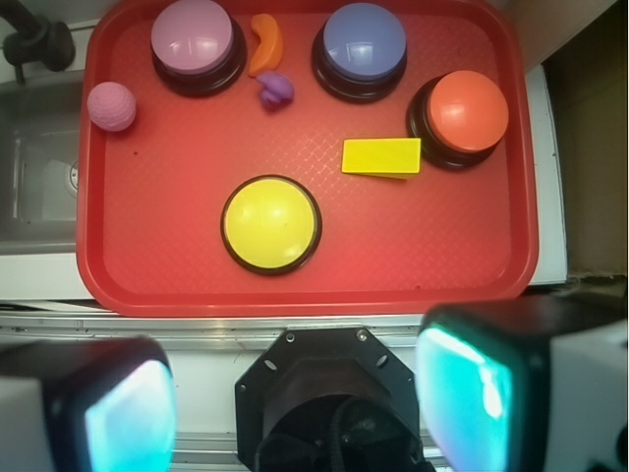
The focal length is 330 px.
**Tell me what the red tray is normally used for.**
A tray like this is normally used for carrying or holding food, dishes or other small items.

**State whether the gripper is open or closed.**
The gripper is open, with a wide gap between its two fingers.

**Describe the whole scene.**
A red tray sits on a white surface beside a metal sink, holding four round buttons in pink, blue, orange and yellow. Also on the tray are a yellow block, a pink textured ball, and small orange and purple objects. The robot's gripper, with glowing blue-green fingertips, is visible at the bottom of the view.

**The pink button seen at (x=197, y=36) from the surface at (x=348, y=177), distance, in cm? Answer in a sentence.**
I get 17.5 cm.

